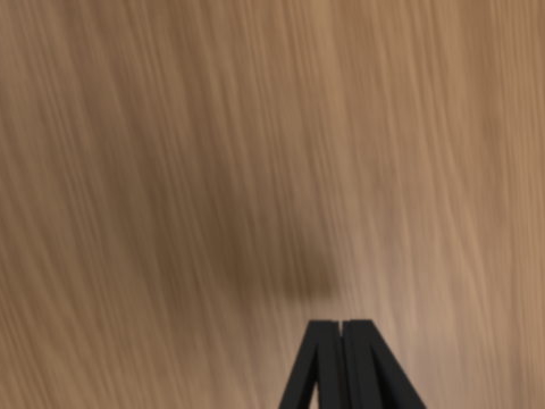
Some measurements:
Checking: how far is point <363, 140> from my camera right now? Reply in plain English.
By my estimate, point <363, 140> is 11.9 centimetres from the camera.

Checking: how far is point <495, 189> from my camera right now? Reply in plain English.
The distance between the lens and point <495, 189> is 12.3 centimetres.

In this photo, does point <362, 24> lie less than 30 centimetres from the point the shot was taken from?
Yes

